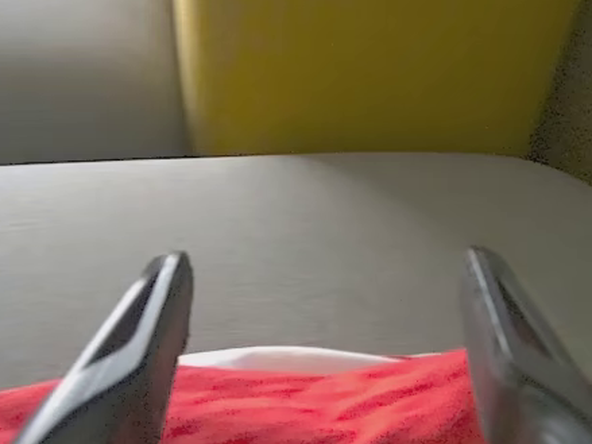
* **pixel (x=576, y=45) depth (from camera):** 54.9 cm
* **pixel (x=277, y=0) z-depth:** 49.0 cm
* **Euclidean distance pixel (x=345, y=120) to pixel (x=277, y=0):** 11.1 cm
* **farther object (pixel (x=43, y=292) | pixel (x=345, y=120)):** pixel (x=345, y=120)
* **pixel (x=576, y=45) distance from pixel (x=335, y=193):** 28.5 cm
* **more distant of pixel (x=225, y=99) / pixel (x=335, y=193):** pixel (x=225, y=99)
